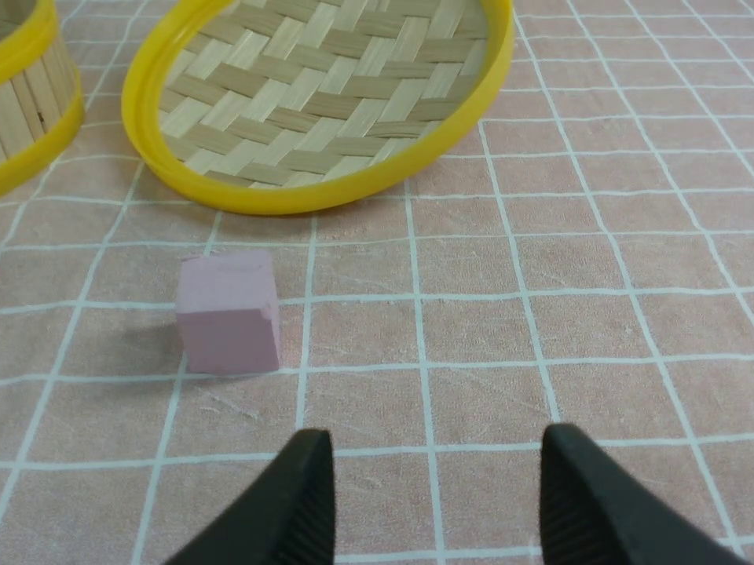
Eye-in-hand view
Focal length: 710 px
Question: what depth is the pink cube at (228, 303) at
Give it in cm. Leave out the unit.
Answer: 26.3

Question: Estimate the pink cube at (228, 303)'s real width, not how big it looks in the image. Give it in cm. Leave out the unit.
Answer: 3.6

